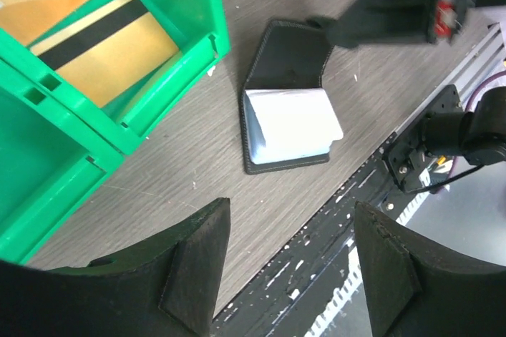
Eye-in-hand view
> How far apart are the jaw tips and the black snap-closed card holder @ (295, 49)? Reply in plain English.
From the end effector fingertips to the black snap-closed card holder @ (295, 49) it is 7.6 inches.
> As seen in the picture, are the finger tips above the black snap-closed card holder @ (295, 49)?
No.
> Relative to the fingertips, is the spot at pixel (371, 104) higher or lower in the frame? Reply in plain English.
The spot at pixel (371, 104) is higher in the frame.
